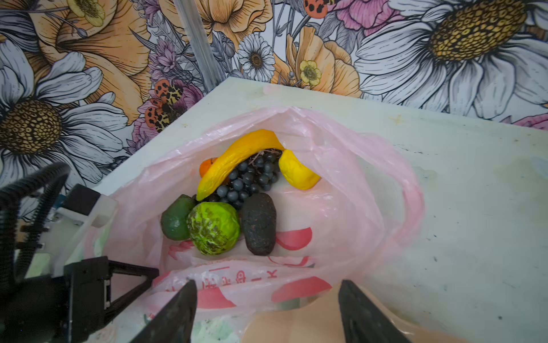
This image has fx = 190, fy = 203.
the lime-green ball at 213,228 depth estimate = 25.4 centimeters
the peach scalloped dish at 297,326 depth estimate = 18.1 centimeters
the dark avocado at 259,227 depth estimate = 26.1 centimeters
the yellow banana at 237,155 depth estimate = 30.4 centimeters
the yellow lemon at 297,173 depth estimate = 30.4 centimeters
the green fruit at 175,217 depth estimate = 28.6 centimeters
